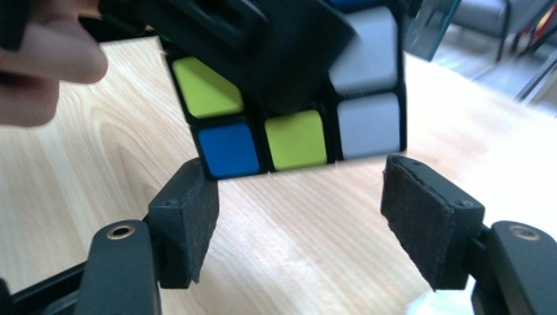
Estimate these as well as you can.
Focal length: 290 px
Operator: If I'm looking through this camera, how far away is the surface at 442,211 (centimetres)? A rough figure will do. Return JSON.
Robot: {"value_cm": 8}
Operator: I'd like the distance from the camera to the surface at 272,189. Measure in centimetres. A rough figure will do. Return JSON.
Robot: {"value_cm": 21}
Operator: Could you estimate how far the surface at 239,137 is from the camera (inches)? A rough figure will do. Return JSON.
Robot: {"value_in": 3}
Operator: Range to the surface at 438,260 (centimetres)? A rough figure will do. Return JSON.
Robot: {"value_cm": 8}
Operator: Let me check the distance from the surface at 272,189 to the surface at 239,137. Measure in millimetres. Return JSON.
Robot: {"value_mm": 149}
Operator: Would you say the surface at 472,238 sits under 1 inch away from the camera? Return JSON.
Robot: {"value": false}
